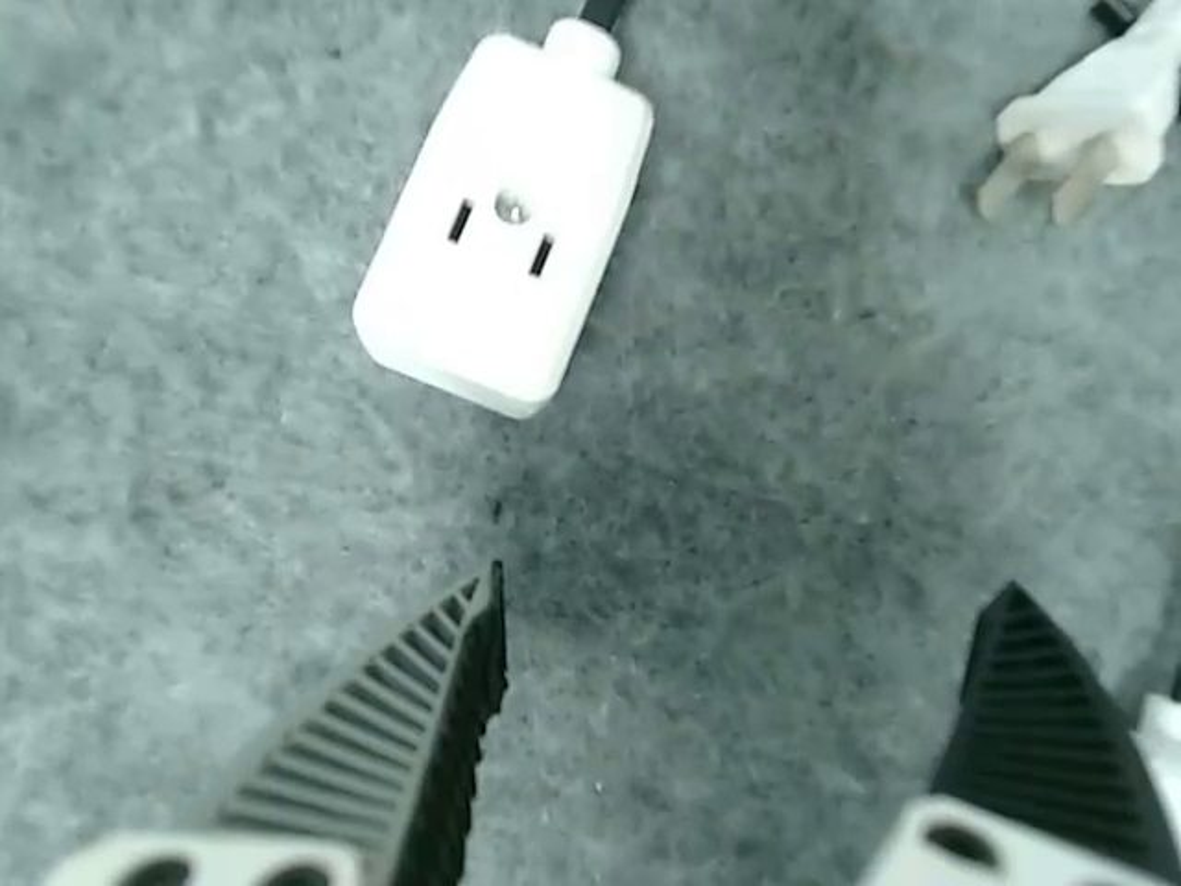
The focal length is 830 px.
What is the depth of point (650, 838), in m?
0.14
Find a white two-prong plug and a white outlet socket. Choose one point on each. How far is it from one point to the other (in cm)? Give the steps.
White two-prong plug: at (1080, 130), depth ~ 13.2 cm
White outlet socket: at (501, 222), depth ~ 11.3 cm
Offset across the image ~ 9.2 cm
Depth offset = 13.2 - 11.3 = 1.9 cm
Straight-line distance = sqrt(offset across the image**2 + depth offset**2) = sqrt(9.2**2 + 1.9**2) = 9.4 cm
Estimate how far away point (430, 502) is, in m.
0.14
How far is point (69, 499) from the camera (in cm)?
12.9
